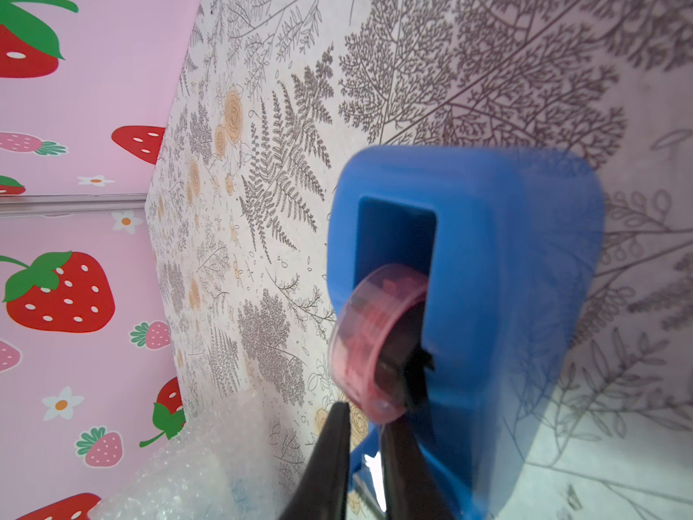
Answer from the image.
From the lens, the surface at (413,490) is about 6.2 cm away.
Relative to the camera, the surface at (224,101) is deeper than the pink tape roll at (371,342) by 19.5 cm.
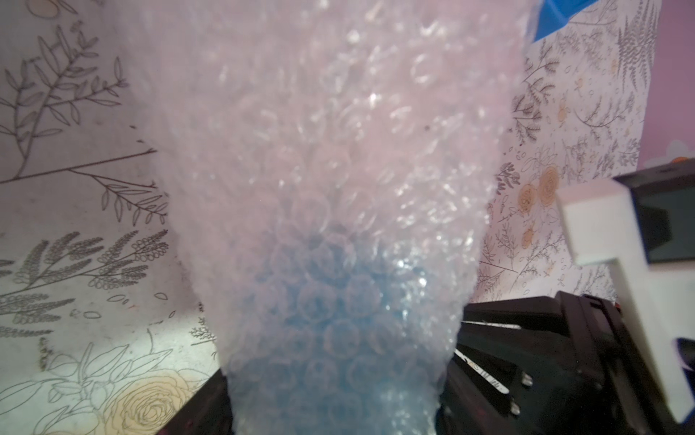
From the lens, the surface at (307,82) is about 4.9 cm away.
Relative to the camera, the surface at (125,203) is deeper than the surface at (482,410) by 3.9 cm.
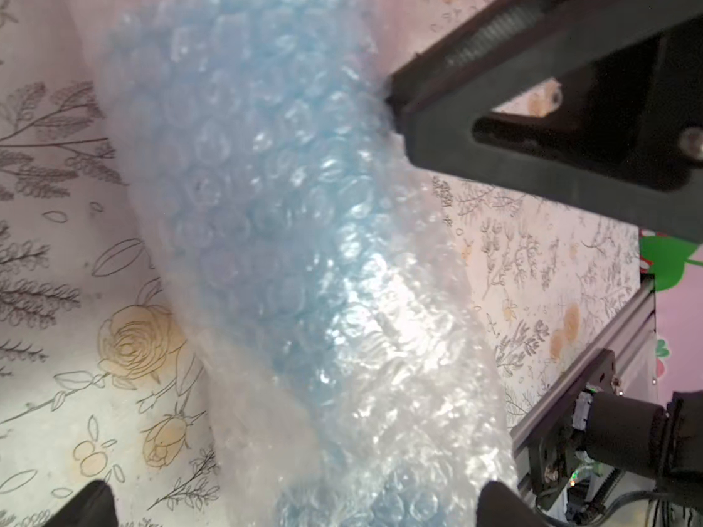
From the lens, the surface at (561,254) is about 42.5 cm away.
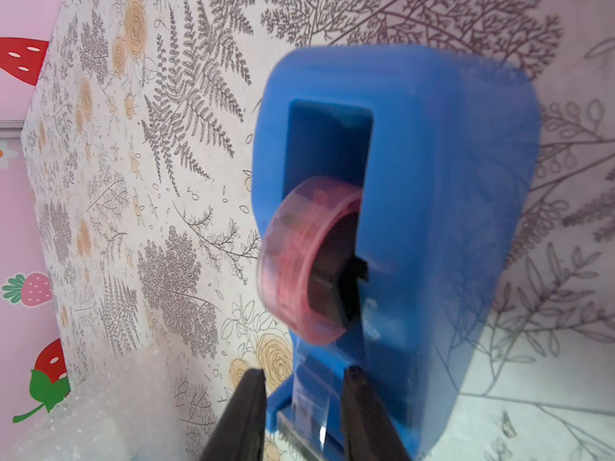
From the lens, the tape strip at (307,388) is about 11.4 cm away.
